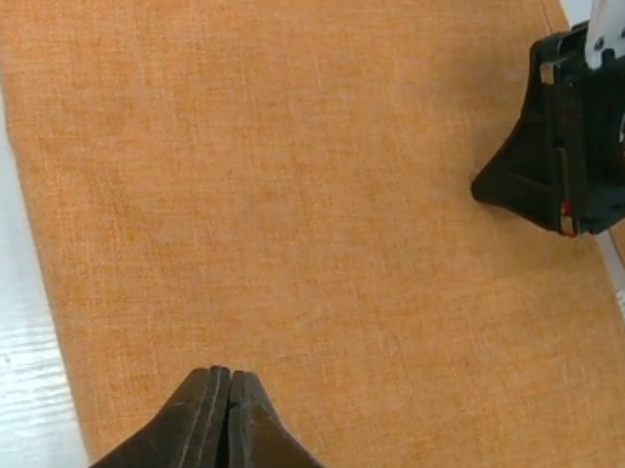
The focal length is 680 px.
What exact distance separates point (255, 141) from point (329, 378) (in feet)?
0.472

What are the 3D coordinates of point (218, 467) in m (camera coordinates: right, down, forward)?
(-0.014, 0.036, 0.101)

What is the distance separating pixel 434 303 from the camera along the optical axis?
41.5cm

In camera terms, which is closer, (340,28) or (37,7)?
(37,7)

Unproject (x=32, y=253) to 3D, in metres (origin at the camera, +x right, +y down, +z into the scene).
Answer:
(-0.150, 0.010, 0.352)

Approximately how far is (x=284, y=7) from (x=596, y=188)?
0.704 ft

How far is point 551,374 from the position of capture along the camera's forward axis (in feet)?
1.383

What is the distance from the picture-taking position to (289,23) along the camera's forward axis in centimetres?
43.7

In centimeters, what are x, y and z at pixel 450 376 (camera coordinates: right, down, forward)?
(8.0, 8.4, 40.2)

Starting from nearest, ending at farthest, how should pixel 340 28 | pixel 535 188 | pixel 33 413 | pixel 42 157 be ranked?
pixel 33 413
pixel 42 157
pixel 535 188
pixel 340 28

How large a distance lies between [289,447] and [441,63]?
40.5cm

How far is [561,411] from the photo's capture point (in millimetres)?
417

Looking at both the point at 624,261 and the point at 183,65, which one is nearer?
the point at 183,65

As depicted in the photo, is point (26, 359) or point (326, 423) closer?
point (26, 359)

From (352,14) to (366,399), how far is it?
243 mm

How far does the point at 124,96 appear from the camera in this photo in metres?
0.388

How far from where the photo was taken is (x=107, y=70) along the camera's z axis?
39.0 cm

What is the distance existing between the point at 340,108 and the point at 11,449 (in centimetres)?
27.2

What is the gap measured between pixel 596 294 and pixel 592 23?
0.620 feet

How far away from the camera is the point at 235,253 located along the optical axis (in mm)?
383

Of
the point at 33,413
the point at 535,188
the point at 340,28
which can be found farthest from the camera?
the point at 340,28

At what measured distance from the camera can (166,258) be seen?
36.9cm

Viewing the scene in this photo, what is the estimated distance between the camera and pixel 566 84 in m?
0.334
